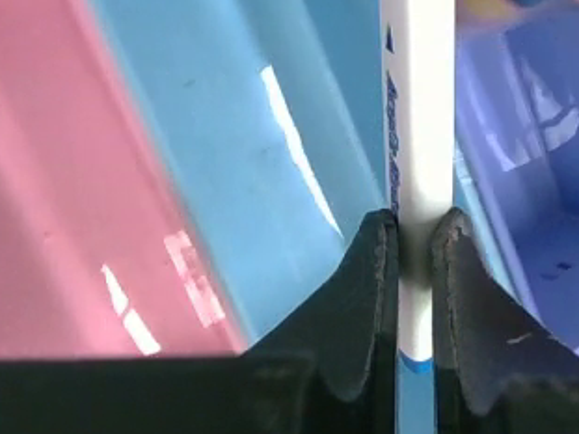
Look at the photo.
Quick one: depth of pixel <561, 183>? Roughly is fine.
The camera is 29cm from pixel <561, 183>.
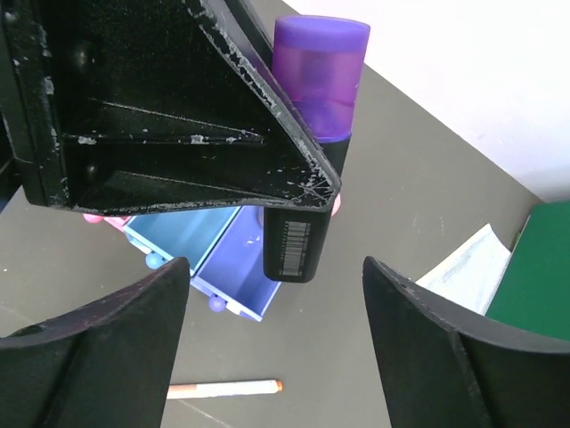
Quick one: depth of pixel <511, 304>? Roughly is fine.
The camera is 47cm from pixel <511, 304>.
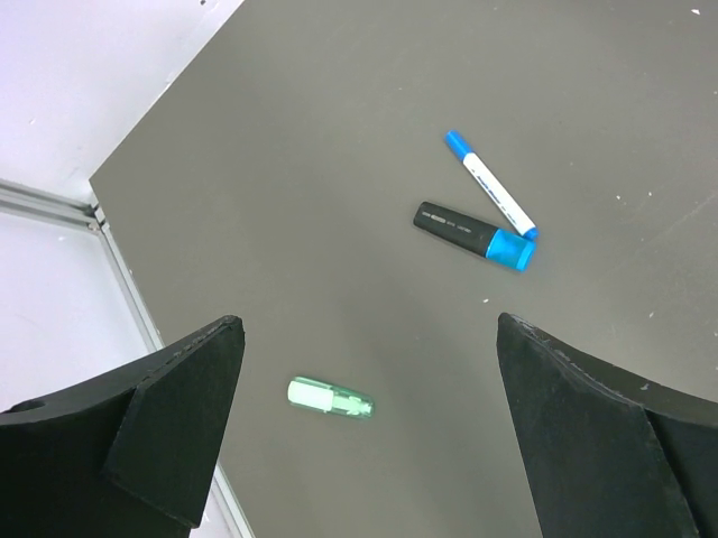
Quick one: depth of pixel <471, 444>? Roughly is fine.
The camera is 36cm from pixel <471, 444>.
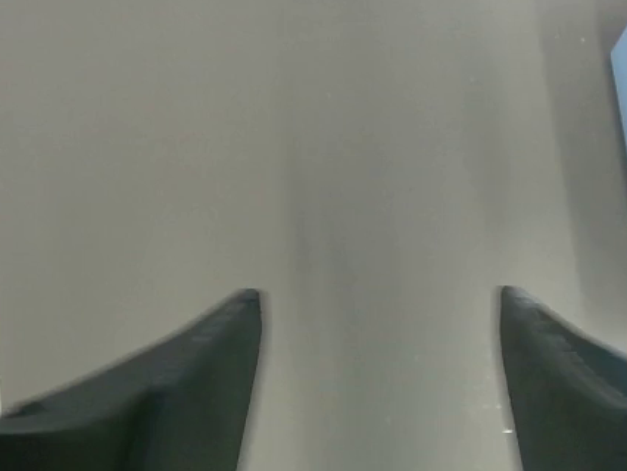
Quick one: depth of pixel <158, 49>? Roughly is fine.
The camera is 37cm from pixel <158, 49>.
